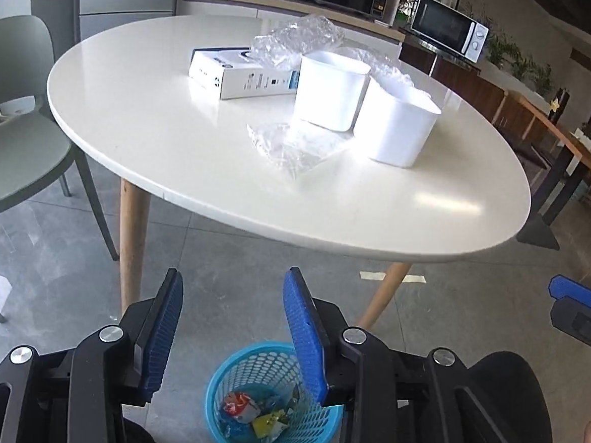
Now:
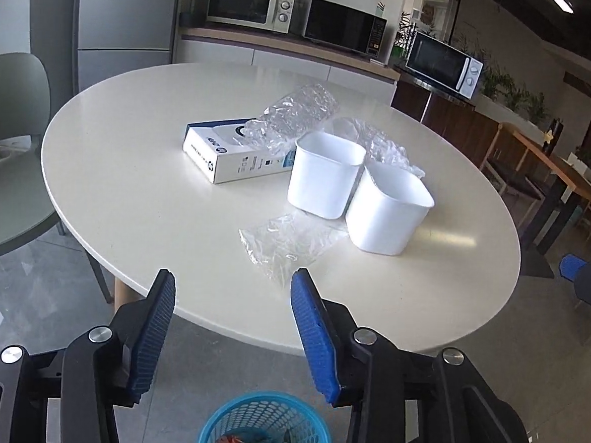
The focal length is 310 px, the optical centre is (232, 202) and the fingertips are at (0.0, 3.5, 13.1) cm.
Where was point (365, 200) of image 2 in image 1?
[372, 107]
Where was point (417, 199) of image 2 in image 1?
[425, 107]
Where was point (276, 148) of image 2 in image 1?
[281, 62]
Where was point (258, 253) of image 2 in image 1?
[267, 148]
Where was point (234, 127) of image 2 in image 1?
[239, 52]
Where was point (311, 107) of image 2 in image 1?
[315, 32]
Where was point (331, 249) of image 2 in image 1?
[341, 154]
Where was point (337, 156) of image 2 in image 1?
[343, 65]
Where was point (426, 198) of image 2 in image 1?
[434, 105]
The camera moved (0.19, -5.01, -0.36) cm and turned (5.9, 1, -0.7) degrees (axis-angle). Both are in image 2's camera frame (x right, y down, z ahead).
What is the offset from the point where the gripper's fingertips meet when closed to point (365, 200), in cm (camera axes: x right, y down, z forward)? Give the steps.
Same point in image 1: (372, 107)
Lens distortion: too large to triangulate
Estimated depth ~ 23.2 cm
Right of the camera ~ 10.6 cm
Down from the camera ~ -0.2 cm
Offset = (right, down, depth) - fingertips = (10.6, -0.2, 23.2) - (0.0, 3.5, 13.1) = (10.6, -3.7, 10.1) cm
Between the fingers? no
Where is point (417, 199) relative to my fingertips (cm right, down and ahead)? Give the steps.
Same point in image 1: (425, 107)
Lens distortion: too large to triangulate
Estimated depth ~ 22.4 cm
Right of the camera ~ 15.4 cm
Down from the camera ~ -0.3 cm
Offset = (right, down, depth) - fingertips = (15.4, -0.3, 22.4) - (0.0, 3.5, 13.1) = (15.4, -3.8, 9.3) cm
Between the fingers? no
